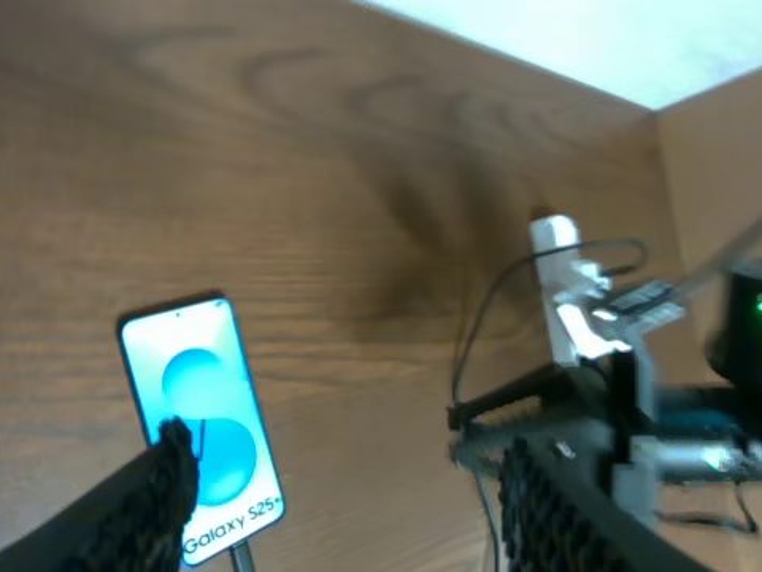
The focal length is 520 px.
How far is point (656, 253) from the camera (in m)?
0.811
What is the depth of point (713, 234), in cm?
83.0
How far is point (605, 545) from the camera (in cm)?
6.4
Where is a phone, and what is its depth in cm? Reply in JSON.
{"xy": [181, 347], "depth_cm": 32.7}
